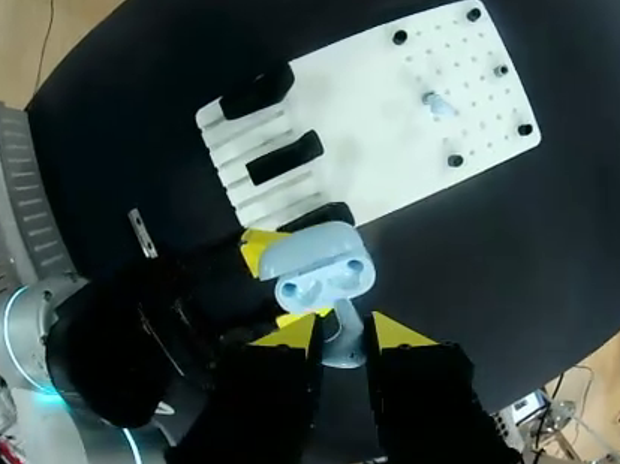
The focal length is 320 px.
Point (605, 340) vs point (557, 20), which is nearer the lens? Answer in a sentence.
Depth-wise, of point (605, 340) and point (557, 20), the nearer is point (557, 20).

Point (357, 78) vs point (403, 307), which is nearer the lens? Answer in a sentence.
Depth-wise, of point (357, 78) and point (403, 307), the nearer is point (357, 78).

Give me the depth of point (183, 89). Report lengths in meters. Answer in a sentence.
Point (183, 89) lies at roughly 0.269 m from the camera.

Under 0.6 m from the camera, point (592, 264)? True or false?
True.

